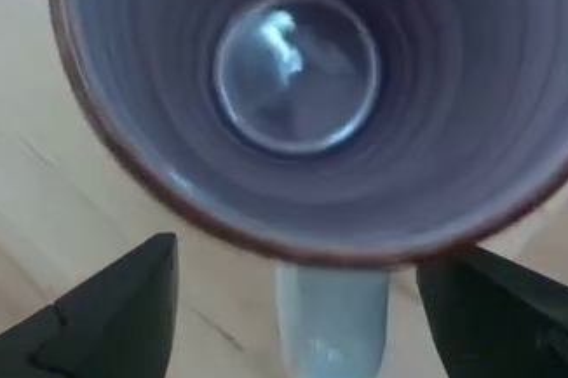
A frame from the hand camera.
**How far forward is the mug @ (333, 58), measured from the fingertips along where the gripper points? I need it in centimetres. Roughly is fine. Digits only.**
7

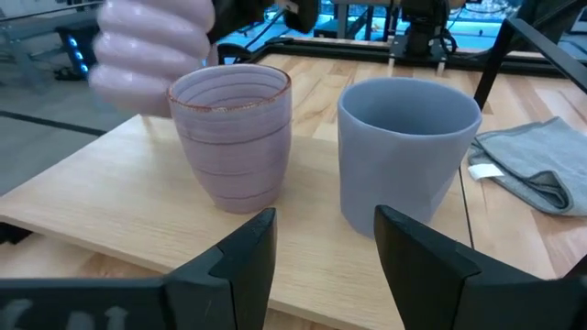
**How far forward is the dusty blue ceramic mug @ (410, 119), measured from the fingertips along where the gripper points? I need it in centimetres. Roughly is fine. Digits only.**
14

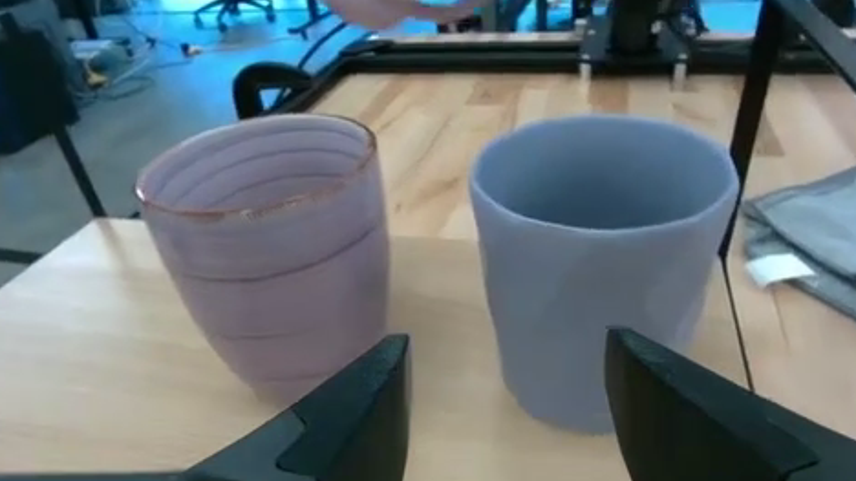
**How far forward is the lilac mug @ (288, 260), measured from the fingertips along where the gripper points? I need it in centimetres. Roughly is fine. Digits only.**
9

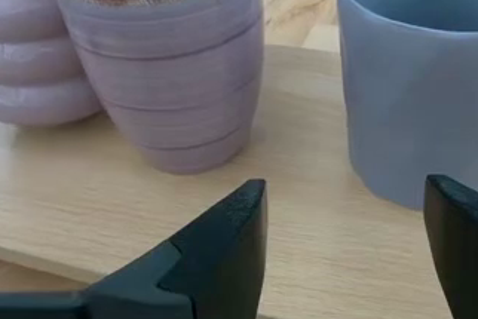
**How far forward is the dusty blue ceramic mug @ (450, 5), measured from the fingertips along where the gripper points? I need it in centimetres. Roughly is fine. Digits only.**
14

